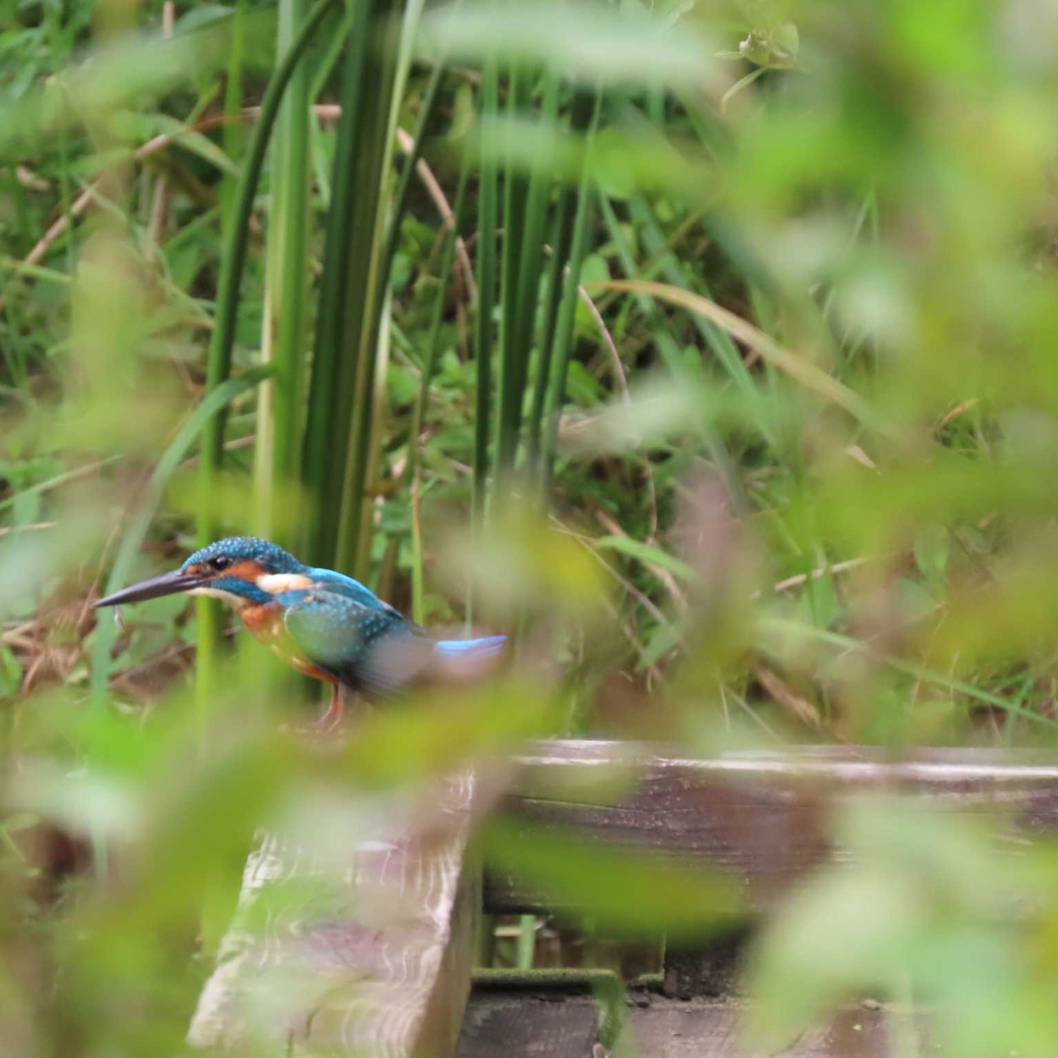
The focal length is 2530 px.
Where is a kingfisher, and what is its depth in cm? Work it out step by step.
Position in the image: (317, 621)
Edges: (100, 598), (481, 671)
Size in pixels = sqrt((481 - 100)^2 + (671 - 598)^2) = 388 px
True size ≈ 15.5 cm
Depth = focal length * true size / size in pixels = 2530 * 15.5 / 388 = 101.1 cm
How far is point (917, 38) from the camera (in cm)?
51.5
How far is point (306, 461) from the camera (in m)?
1.178
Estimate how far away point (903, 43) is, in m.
0.516
